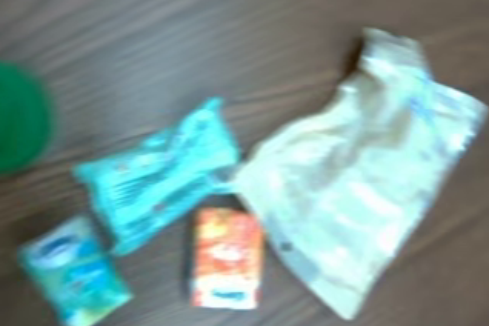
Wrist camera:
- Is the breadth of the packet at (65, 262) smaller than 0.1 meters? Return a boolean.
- True
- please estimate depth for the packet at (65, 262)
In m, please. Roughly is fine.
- I'd estimate 0.35 meters.
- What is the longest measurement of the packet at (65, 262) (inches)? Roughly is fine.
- I'd put the packet at (65, 262) at 3 inches.
